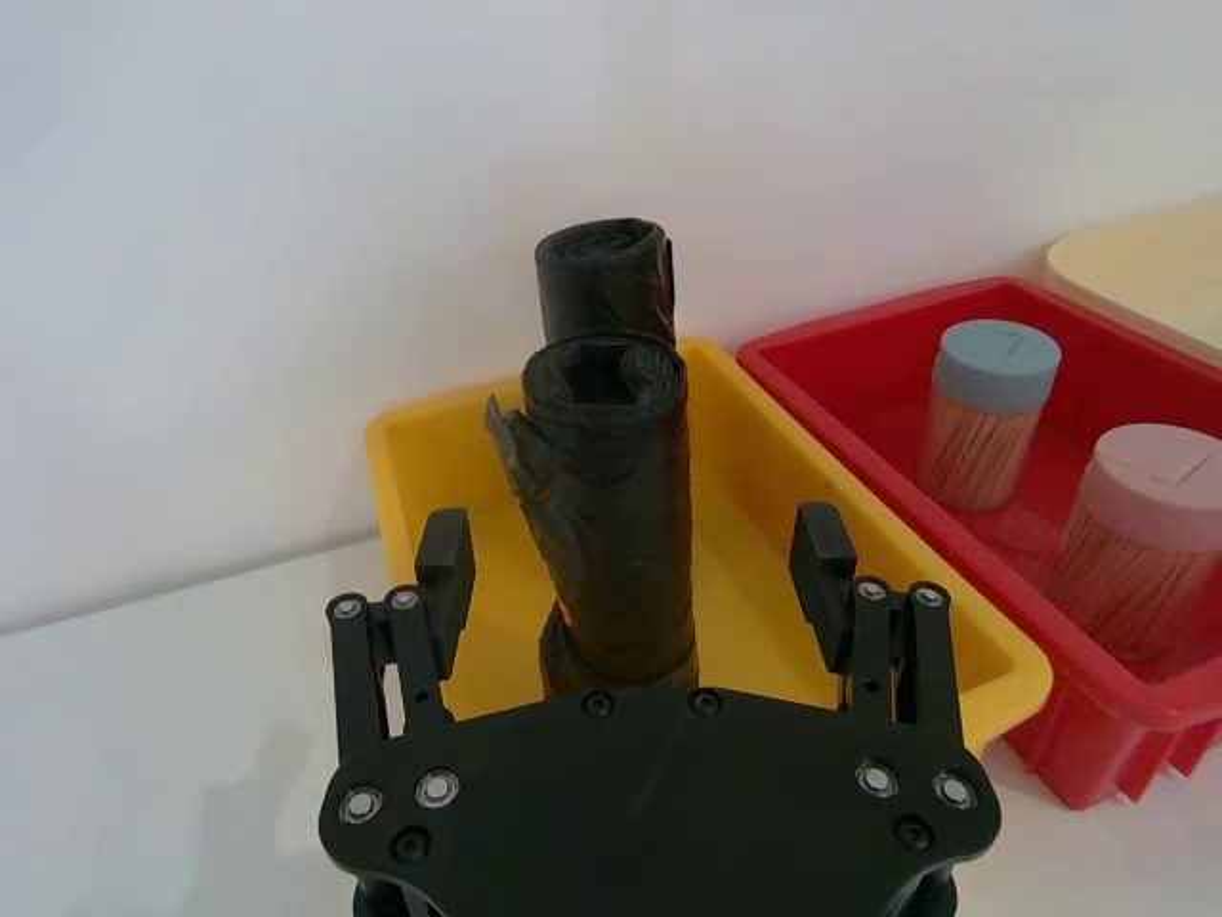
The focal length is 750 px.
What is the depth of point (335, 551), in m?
0.391
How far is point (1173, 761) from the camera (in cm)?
26.6
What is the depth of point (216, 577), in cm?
36.9
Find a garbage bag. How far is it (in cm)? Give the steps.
Position in the image: (611, 497)
Endpoints: (525, 516), (689, 510)
Size in pixels = sqrt((689 - 525)^2 + (516 - 510)^2) = 164 px
Physical size ≈ 4.3 cm
Depth = focal length * physical size / size in pixels = 750 * 4.3 / 164 = 19.7 cm
